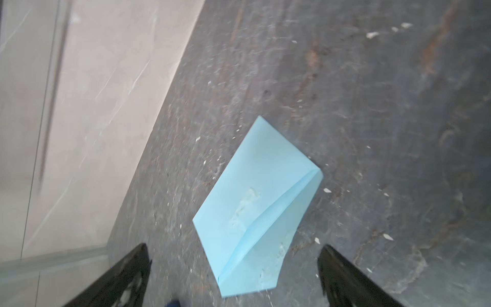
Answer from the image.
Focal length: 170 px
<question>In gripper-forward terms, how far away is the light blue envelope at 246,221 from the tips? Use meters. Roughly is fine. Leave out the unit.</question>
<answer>0.11</answer>
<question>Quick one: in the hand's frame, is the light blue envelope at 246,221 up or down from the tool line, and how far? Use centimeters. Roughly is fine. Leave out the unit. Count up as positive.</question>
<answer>-10</answer>
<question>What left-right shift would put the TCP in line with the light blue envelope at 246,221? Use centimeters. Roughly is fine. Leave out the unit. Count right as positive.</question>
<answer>2</answer>
